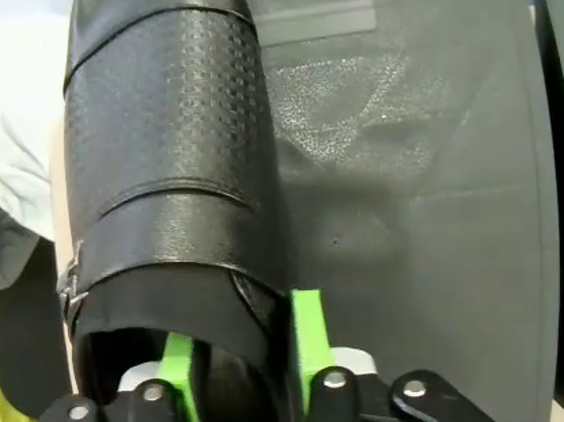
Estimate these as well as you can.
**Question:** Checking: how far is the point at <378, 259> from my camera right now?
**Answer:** 21.5cm

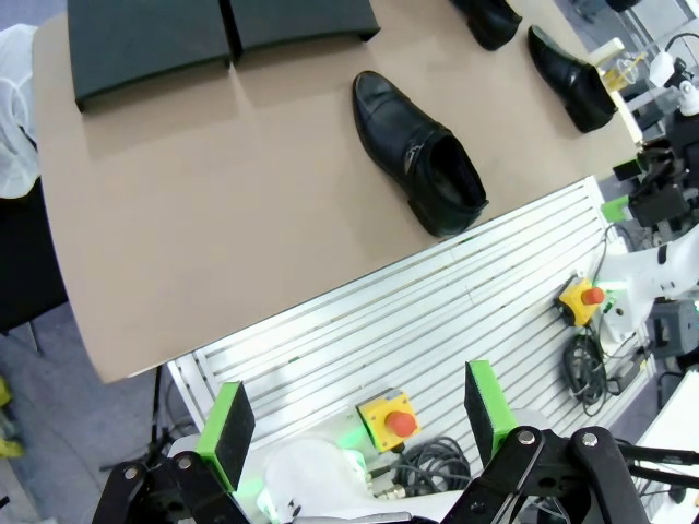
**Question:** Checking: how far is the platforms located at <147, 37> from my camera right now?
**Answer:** 40.1cm

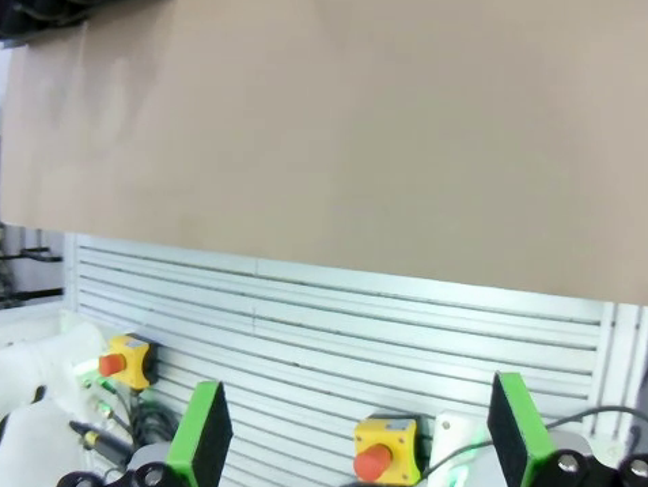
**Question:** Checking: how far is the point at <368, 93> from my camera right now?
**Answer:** 47.0cm

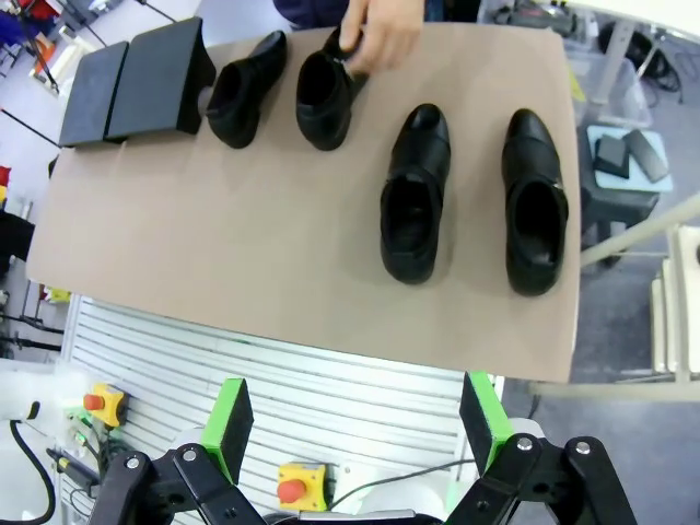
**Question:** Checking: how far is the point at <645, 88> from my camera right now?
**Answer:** 133.7cm

